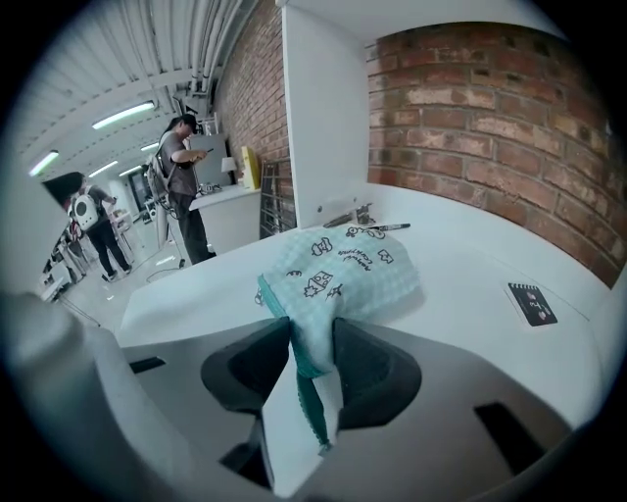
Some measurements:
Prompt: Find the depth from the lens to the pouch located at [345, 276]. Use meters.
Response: It's about 0.122 m away.

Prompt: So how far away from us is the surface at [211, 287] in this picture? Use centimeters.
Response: 18.5 cm or so.

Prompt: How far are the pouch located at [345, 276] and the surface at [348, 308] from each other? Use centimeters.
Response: About 2.6 cm, straight-line.

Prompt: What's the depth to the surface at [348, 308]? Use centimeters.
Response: 11.2 cm, roughly.

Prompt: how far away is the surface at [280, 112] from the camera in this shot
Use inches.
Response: I'd say 26.1 in.

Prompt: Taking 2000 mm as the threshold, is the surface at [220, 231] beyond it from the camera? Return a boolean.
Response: false

